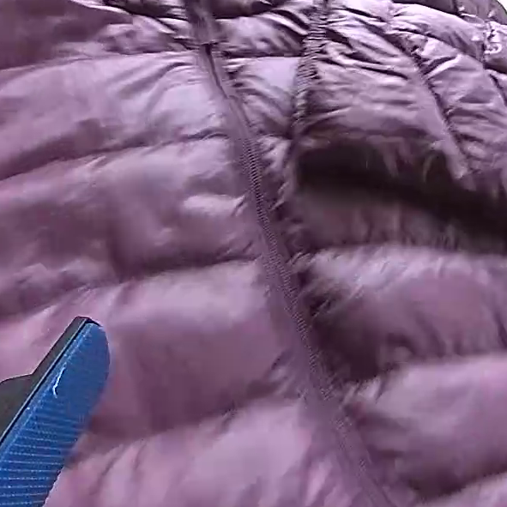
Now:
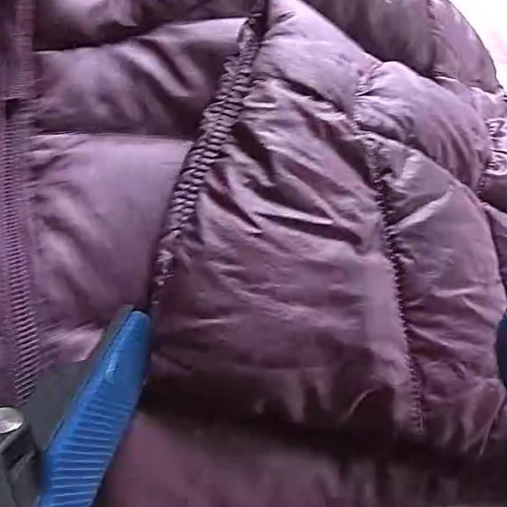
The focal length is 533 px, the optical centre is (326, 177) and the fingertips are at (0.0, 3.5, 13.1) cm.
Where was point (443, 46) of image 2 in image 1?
out of view
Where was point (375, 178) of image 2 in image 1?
[409, 50]
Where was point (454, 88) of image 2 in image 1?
[468, 18]
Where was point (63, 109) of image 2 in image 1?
[240, 46]
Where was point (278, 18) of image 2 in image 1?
out of view
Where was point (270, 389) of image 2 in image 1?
[374, 150]
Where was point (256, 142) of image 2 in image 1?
[339, 35]
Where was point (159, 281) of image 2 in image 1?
[300, 102]
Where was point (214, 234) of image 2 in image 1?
[327, 74]
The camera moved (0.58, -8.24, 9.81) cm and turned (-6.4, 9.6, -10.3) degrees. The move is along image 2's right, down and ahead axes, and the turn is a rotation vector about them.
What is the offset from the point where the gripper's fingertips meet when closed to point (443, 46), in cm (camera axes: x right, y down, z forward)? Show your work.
Match in image 1: out of view, so can't triangulate
Depth ≈ 21.6 cm
Right of the camera ≈ 4.9 cm
Down from the camera ≈ -5.5 cm
Offset = (right, down, depth) - fingertips = (4.9, -5.5, 21.6) - (0.0, 3.5, 13.1) = (4.9, -9.0, 8.5) cm
Would closing now pinch that exact spot? no
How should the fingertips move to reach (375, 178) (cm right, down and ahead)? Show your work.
Match in image 1: (409, 50)
Lens distortion: small
Corrected for the turn = (409, 50) rotated by (6.4, -9.6, 10.3) degrees = (348, -3)
Shift in y = -3 - 178 = -181 px
Pixels from centre = -3 - 177 = -180 px
Depth = (focal length * move down - pixels from centre * move ahead) / shift = (533 * (-8.24) - (-180) * 9.81) / (-181) = (-4391.92 - (-1765.8)) / (-181) = -2626.12 / (-181) = 14.5 cm
Right of the camera = (x - centre x) * depth / focal length = (375 - 326) * 14.5 / 533 = 1.3 cm
Down from the camera = (y - centre y) * depth / focal length = (178 - 177) * 14.5 / 533 = 0.0 cm
Offset = (right, down, depth) - fingertips = (1.3, 0.0, 14.5) - (0.0, 3.5, 13.1) = (1.3, -3.5, 1.4) cm
Would closing now pinch that exact spot? no
